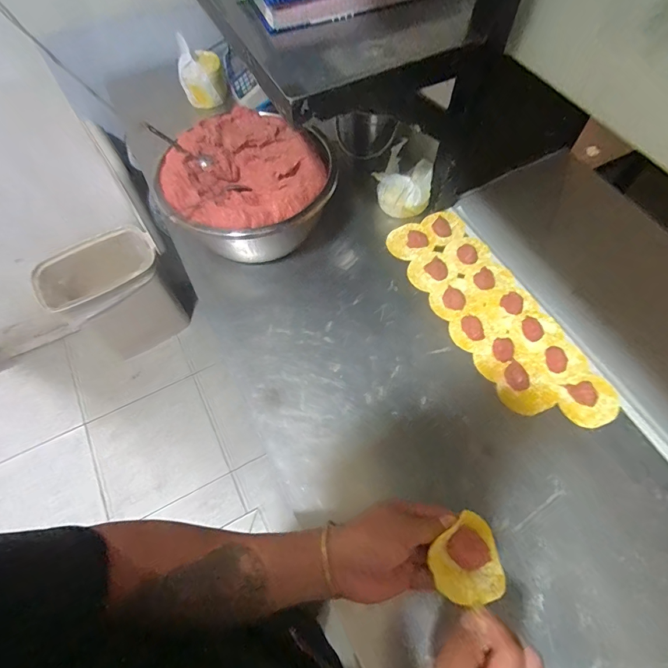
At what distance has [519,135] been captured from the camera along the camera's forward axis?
2.362ft

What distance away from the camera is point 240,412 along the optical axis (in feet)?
1.847

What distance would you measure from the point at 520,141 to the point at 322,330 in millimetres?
528

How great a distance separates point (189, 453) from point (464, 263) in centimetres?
106.9

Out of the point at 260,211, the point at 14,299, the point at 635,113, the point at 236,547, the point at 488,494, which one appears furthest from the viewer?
the point at 14,299

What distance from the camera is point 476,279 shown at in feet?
2.179

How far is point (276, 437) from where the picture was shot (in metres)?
0.546

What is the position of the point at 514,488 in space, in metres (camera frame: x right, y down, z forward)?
(0.241, 0.205, 0.521)

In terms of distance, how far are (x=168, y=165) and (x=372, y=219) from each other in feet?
1.149

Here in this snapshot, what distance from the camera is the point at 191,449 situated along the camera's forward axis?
51.20 inches

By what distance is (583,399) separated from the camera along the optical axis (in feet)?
1.831

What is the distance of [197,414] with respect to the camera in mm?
1346

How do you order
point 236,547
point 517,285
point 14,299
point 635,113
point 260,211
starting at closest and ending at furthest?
point 236,547 < point 635,113 < point 260,211 < point 517,285 < point 14,299

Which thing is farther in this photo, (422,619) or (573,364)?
(573,364)

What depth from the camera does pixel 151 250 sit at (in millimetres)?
1163

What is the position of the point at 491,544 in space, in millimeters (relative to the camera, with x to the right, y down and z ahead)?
(158, 210, 392)

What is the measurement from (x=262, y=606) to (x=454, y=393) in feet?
1.199

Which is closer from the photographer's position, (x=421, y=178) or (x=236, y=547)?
(x=236, y=547)

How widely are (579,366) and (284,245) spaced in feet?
1.636

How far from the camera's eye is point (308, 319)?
2.061ft

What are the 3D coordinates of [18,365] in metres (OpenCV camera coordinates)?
(-1.155, 0.114, 1.434)

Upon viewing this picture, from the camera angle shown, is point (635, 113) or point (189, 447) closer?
point (635, 113)

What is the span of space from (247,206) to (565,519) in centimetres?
61.6
